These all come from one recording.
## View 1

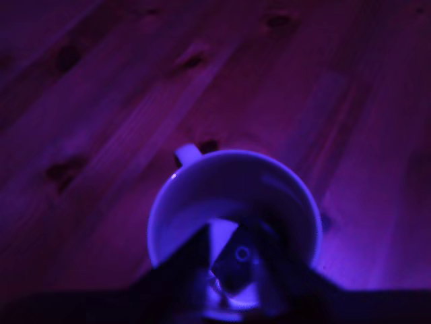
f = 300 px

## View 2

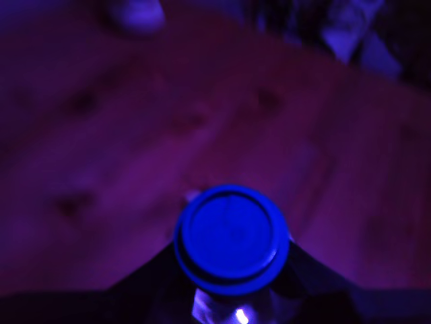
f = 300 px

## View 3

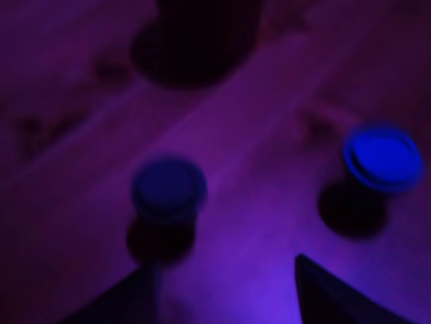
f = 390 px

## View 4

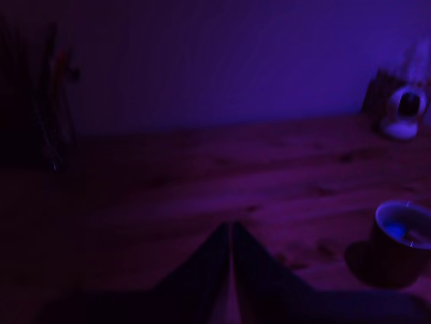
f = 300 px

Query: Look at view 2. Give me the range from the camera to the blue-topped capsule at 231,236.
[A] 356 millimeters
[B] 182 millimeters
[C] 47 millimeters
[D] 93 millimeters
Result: [D]
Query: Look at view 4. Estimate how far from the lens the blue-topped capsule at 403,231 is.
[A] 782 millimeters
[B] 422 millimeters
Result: [B]
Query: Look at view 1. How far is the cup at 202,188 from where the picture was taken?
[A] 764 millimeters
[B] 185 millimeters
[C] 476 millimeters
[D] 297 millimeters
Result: [B]
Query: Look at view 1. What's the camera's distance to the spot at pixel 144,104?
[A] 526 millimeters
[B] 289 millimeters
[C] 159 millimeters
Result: [B]
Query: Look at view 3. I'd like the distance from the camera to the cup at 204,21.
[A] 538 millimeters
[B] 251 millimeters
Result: [B]
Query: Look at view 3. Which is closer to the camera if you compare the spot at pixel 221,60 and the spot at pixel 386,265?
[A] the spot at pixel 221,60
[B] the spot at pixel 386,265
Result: [B]
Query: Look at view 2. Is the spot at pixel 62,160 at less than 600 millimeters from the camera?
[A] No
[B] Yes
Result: [B]
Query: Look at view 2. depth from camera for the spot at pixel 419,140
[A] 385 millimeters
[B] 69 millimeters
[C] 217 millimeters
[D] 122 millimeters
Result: [A]
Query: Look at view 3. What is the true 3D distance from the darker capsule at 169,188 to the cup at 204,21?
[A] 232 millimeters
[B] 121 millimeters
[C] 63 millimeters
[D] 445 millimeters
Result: [B]
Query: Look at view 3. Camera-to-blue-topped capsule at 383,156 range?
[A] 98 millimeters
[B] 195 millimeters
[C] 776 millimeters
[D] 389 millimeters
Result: [B]
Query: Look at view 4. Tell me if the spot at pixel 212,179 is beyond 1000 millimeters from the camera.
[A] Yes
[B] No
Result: [B]
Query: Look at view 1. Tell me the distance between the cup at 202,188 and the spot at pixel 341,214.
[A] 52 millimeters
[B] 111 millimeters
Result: [B]
